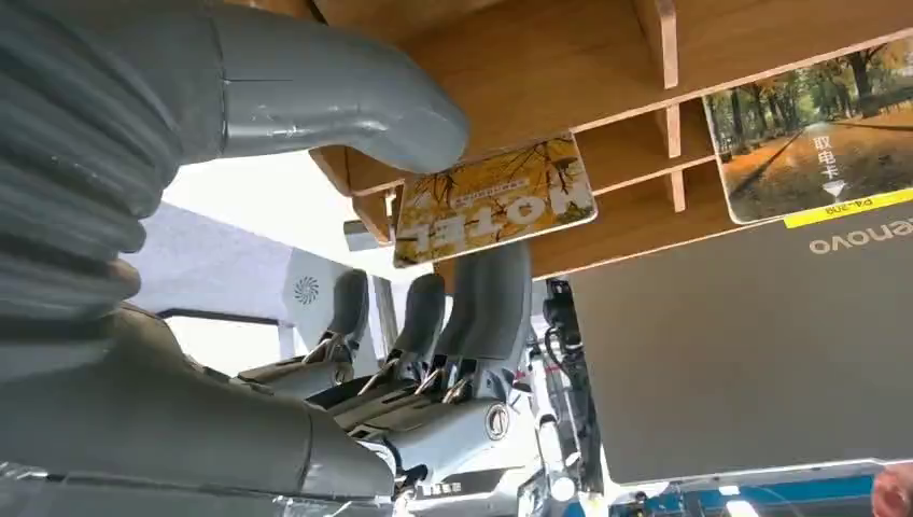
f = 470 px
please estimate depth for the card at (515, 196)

128 mm

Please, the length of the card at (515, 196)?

54 mm

